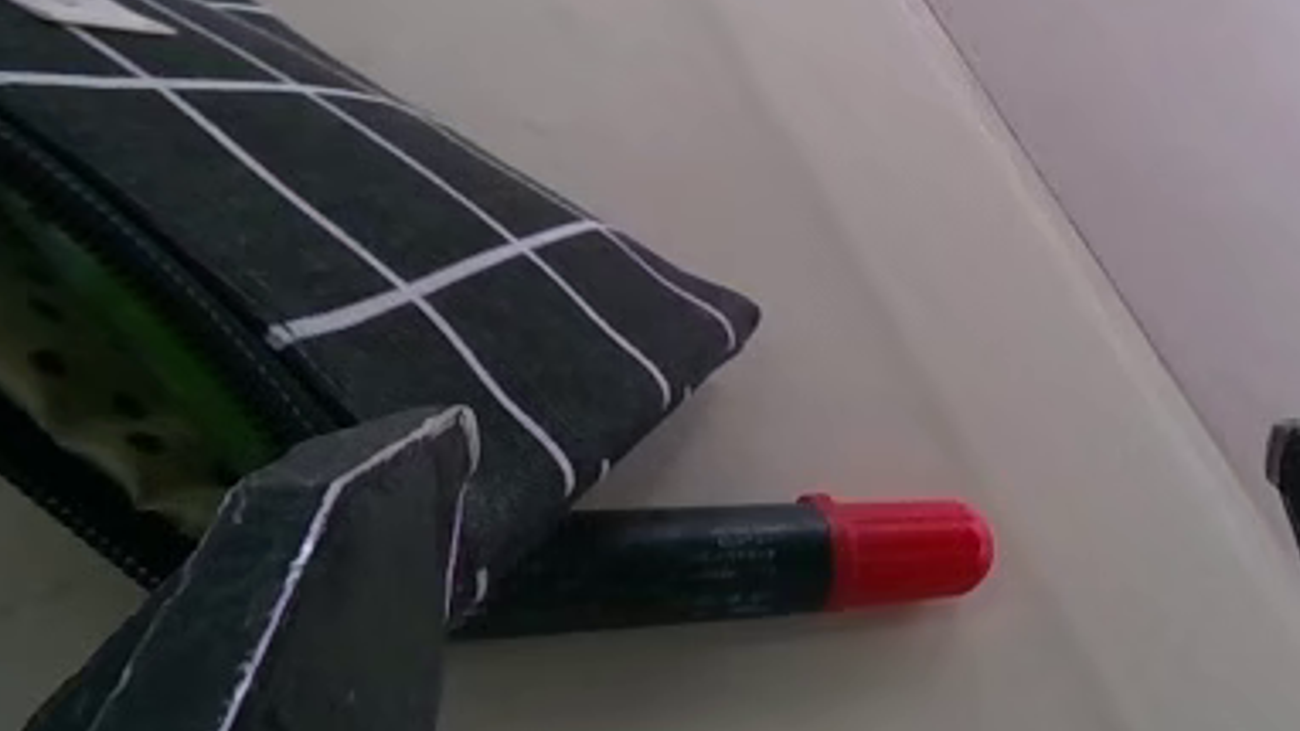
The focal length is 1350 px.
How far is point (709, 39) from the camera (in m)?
0.28
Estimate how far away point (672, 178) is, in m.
0.25
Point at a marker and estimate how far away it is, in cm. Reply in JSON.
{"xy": [726, 562], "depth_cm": 19.7}
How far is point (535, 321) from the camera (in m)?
0.18
